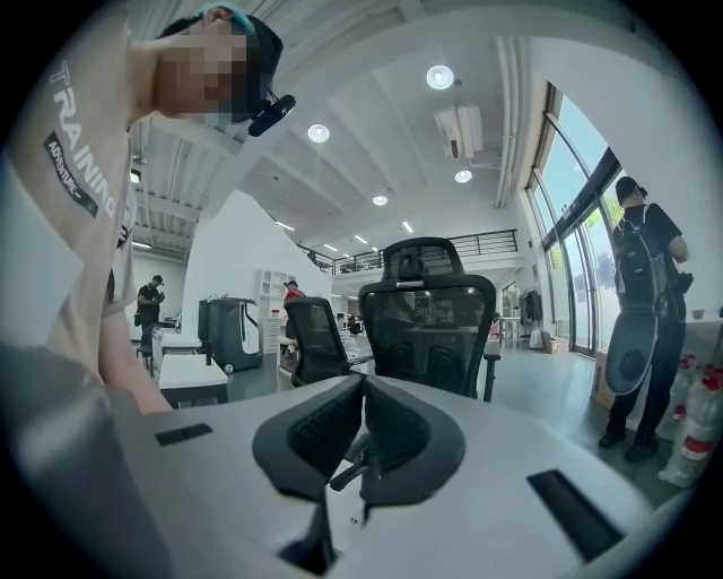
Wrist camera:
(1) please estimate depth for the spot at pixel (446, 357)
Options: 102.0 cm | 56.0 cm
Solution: 56.0 cm
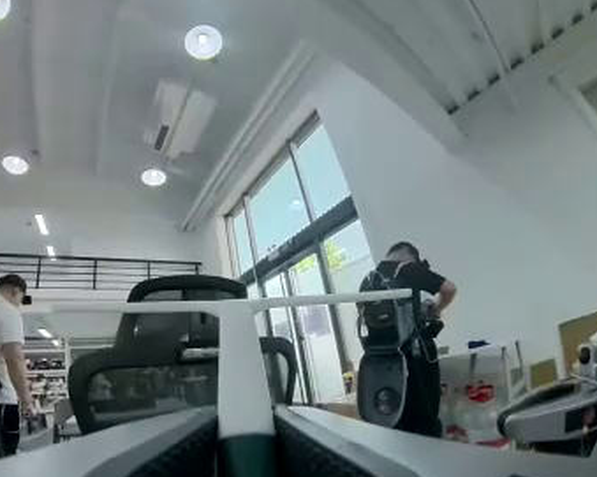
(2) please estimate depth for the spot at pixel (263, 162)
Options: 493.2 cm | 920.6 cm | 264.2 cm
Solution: 493.2 cm
